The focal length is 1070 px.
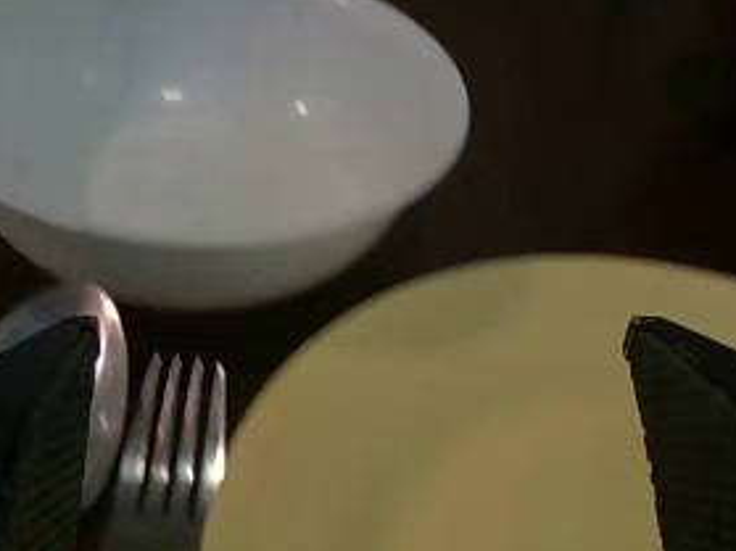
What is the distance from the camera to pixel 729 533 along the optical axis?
0.092m

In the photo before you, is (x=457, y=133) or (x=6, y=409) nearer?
(x=6, y=409)

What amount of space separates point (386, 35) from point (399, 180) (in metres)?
0.056

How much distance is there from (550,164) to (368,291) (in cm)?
9.2

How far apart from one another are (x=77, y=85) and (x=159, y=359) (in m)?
0.099

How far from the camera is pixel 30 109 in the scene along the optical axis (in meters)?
0.294

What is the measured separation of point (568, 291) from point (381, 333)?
0.052 metres

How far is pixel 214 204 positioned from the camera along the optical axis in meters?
0.311

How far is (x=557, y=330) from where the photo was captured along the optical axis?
269mm

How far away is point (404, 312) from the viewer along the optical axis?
0.260 meters

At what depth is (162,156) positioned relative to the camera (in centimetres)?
31.9

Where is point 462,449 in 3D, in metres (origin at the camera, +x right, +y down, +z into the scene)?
(0.021, 0.038, 0.244)

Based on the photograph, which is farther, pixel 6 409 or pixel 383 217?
pixel 383 217

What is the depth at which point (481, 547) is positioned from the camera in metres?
0.230

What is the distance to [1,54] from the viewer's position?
294mm

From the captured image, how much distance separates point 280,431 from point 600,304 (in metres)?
0.092

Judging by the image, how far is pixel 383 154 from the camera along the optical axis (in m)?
0.307

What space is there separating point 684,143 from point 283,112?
13.6 centimetres

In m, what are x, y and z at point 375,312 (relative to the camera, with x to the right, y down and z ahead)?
(0.002, 0.008, 0.257)

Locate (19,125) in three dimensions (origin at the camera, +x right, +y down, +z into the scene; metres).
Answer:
(-0.096, -0.041, 0.288)
